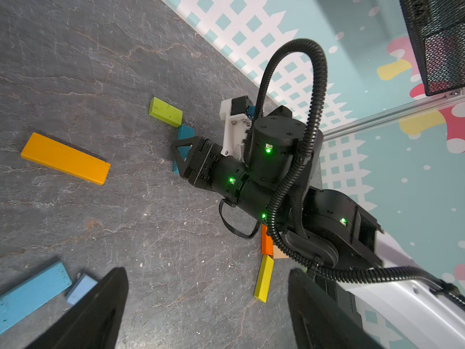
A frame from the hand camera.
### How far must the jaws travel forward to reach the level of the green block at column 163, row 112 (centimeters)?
29.5 cm

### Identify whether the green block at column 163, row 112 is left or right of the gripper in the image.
Left

